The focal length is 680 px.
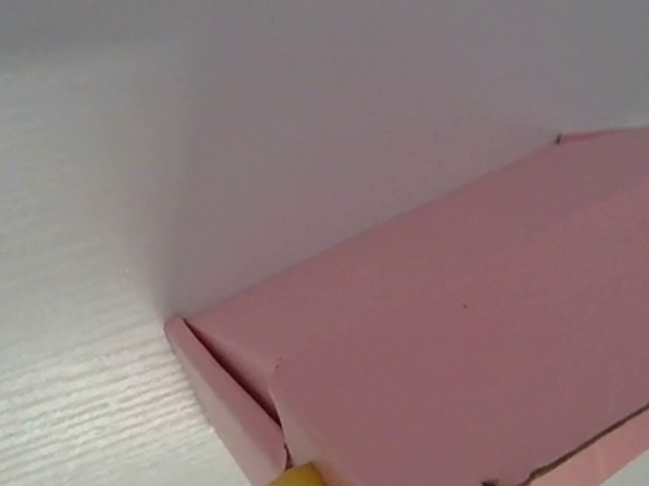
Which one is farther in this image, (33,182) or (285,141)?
(285,141)

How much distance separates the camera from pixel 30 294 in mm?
175

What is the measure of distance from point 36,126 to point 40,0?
0.096 ft

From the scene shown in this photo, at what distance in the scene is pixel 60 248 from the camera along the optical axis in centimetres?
17.6

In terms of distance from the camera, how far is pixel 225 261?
19.8 centimetres

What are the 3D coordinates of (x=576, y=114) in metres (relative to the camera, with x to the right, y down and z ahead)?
(0.091, -0.046, 0.241)

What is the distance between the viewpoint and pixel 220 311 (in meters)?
0.191

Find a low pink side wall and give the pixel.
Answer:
(222, 392)

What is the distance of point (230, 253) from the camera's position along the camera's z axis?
0.198m

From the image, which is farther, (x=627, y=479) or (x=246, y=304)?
(x=627, y=479)

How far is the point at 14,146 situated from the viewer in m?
0.166

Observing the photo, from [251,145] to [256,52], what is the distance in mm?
25

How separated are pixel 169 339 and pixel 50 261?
38mm

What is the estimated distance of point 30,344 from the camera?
17.7 centimetres

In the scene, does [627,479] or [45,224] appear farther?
[627,479]

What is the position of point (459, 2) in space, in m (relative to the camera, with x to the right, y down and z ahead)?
(0.042, -0.075, 0.211)

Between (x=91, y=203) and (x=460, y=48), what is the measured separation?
12.2cm

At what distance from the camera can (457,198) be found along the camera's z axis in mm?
219
